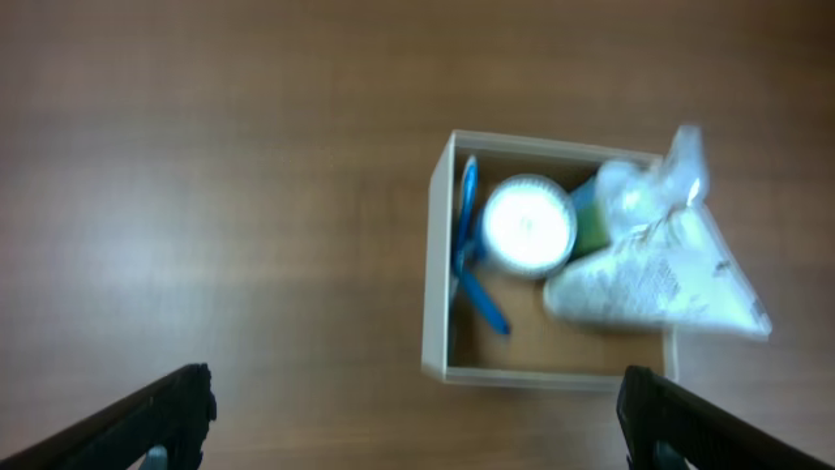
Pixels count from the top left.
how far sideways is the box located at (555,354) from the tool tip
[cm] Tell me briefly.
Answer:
13.3 centimeters to the right.
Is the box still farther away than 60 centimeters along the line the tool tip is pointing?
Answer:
No
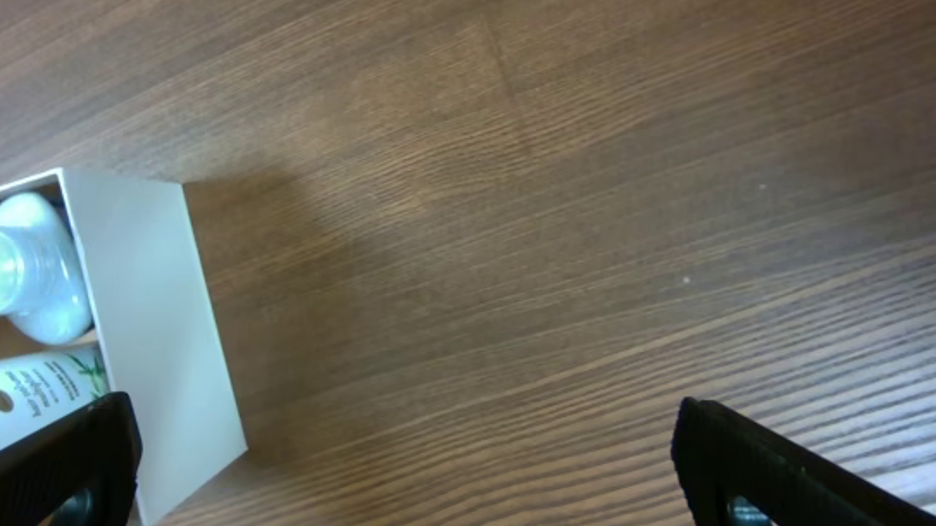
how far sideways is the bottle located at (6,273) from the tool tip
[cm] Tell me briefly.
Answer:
19.3 centimeters to the left.
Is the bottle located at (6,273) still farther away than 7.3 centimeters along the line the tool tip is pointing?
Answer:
Yes
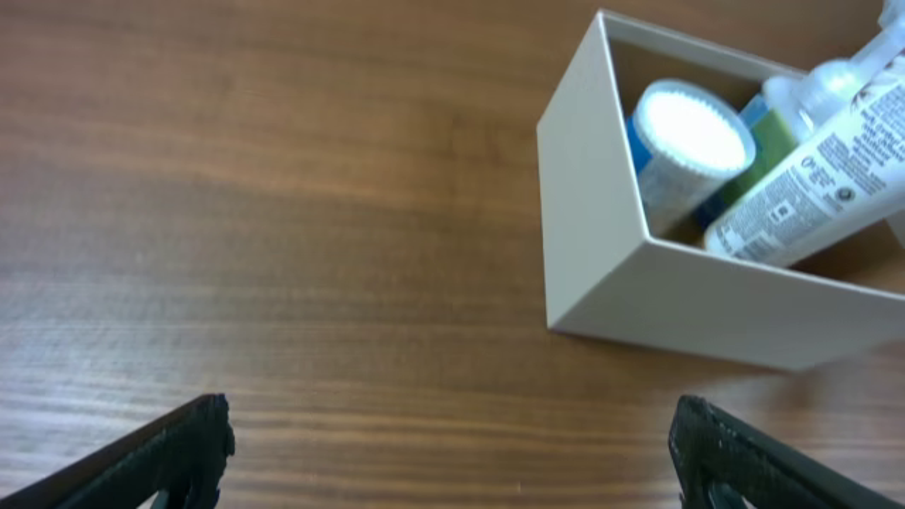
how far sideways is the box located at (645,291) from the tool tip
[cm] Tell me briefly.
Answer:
9.8 centimeters to the right.
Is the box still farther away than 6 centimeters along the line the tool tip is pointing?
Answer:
Yes
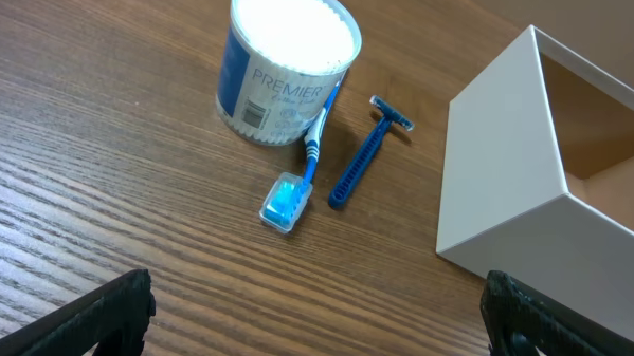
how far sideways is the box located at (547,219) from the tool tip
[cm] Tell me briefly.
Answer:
12.6 centimeters to the right.
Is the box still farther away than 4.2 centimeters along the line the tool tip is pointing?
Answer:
Yes
